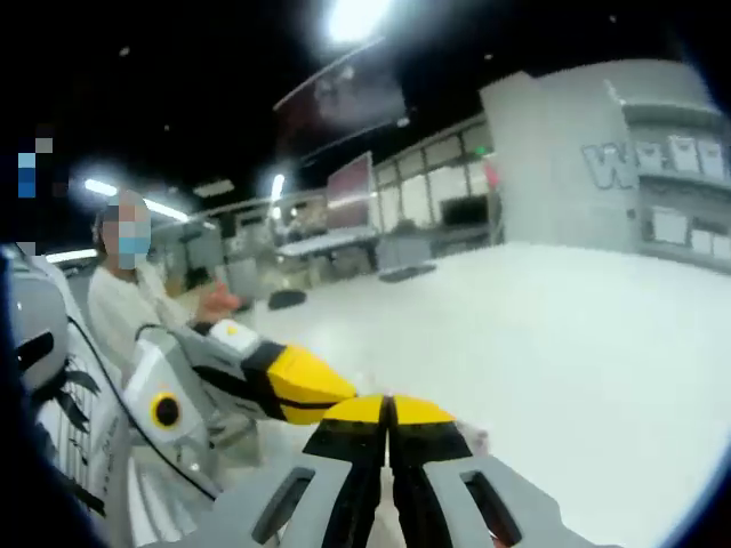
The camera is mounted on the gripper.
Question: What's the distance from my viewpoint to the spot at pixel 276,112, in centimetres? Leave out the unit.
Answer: 76.1

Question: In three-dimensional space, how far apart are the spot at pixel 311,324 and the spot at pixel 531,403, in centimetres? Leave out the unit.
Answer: 36.1

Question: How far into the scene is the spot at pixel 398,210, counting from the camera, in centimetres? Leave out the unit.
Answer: 494.2

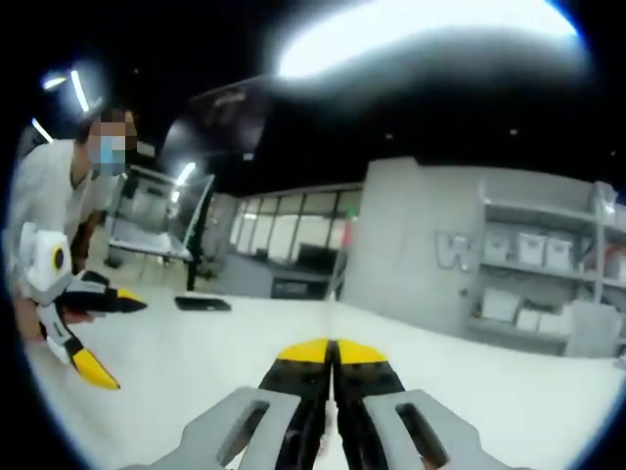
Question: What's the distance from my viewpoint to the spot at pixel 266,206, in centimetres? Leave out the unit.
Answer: 510.8

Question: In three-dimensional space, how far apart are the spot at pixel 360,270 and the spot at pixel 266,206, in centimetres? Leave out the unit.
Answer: 334.6

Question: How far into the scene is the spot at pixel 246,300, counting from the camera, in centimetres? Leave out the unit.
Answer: 70.2

